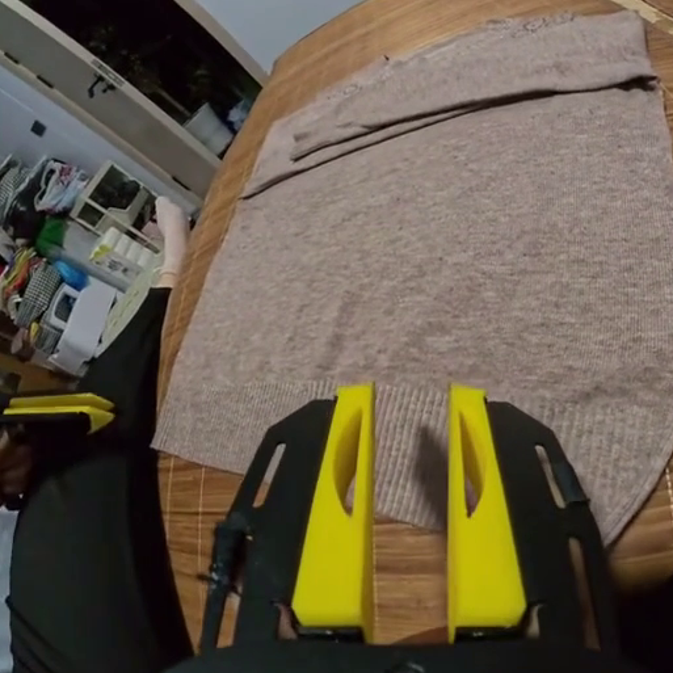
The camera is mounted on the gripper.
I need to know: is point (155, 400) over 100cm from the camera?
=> nope
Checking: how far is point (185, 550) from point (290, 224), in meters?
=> 0.398m
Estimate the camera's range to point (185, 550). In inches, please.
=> 13.5in
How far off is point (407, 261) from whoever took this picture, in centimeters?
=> 30.8cm
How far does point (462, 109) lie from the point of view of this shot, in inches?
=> 14.5in
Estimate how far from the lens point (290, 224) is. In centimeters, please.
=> 46.4cm
